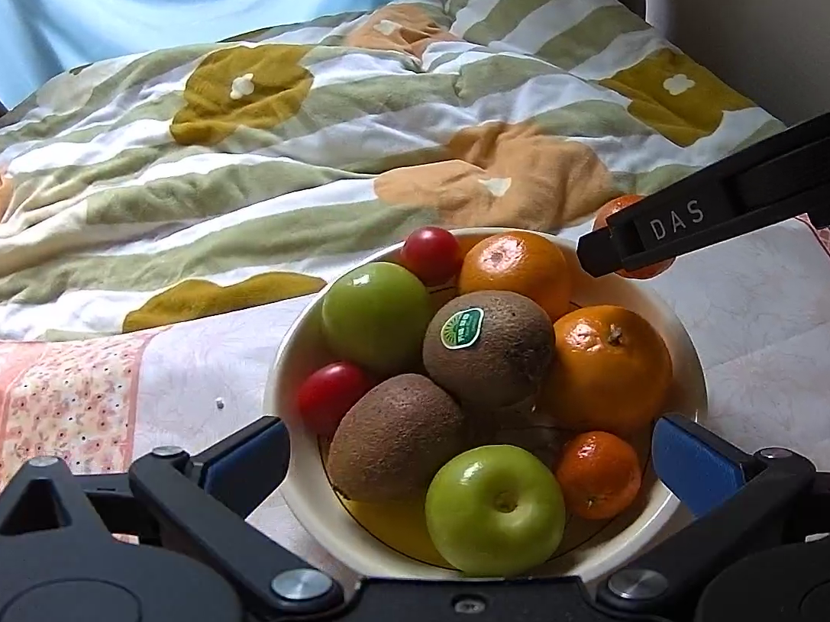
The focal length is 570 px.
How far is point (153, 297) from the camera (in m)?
0.599
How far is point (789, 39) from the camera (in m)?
0.856
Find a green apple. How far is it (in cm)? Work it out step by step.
Location: (495, 510)
Edge pixels: (424, 510), (565, 510)
Span in the image = 565 − 424 = 141 px
Actual span ≈ 5.1 cm
Distance = focal length × actual span / span in the image = 570 × 5.1 / 141 = 20.6 cm
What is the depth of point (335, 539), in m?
0.200
